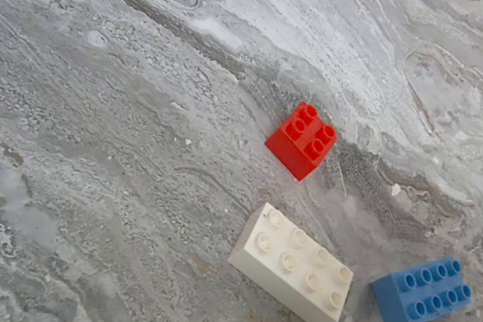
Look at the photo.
Suppose I rotate this shot 90° counterclockwise to make it portrait. Will the long blue brick at column 422, row 294 sit higher or lower in the frame than the white brick at column 294, row 264?
Options: lower | higher
Answer:
higher
If you traced a finger across the picture starting from its right side, would it hit the long blue brick at column 422, row 294 after the white brick at column 294, row 264?
Options: no | yes
Answer:
no
